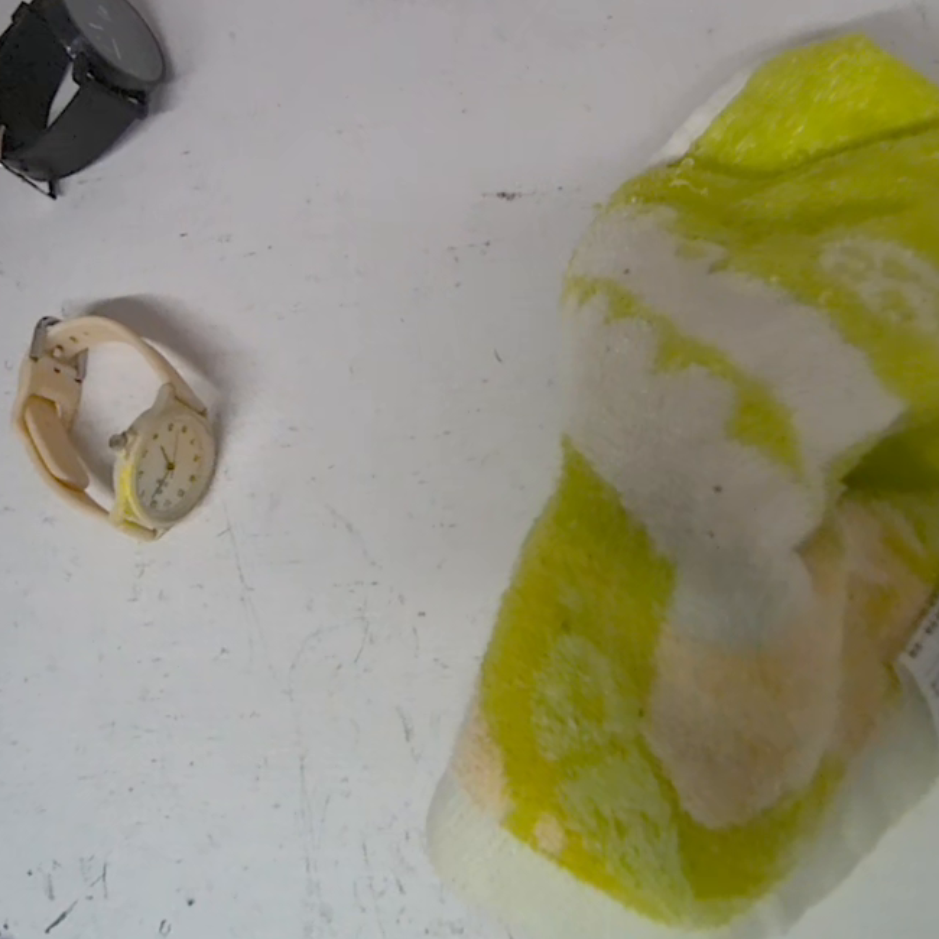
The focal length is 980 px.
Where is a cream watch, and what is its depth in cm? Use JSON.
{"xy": [168, 451], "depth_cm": 26.9}
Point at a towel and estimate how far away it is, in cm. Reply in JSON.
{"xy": [832, 324], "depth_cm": 15.4}
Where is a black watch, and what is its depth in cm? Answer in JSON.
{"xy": [81, 35], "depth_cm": 29.0}
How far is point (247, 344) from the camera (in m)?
0.295
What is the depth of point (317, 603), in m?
0.270
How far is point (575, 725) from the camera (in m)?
0.166
